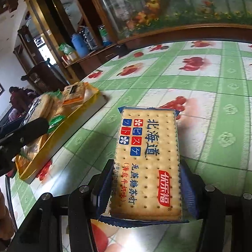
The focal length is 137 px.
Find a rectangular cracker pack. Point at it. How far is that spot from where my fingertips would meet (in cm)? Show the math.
Where the fingertips would meet: at (146, 164), depth ≈ 12.9 cm
Rectangular cracker pack: at (148, 162), depth ≈ 11.0 cm
Forward = object depth − fingertip depth = 11.0 − 12.9 = -1.9 cm
Right of the fingertips ≈ 0.1 cm
Down from the fingertips ≈ -0.7 cm
Distance = √(forward² + right² + down²) = √((-1.9)² + 0.1² + (-0.7)²) = 2.0 cm
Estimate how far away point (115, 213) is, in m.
0.084
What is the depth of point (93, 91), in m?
0.324
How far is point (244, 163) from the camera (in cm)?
12.0
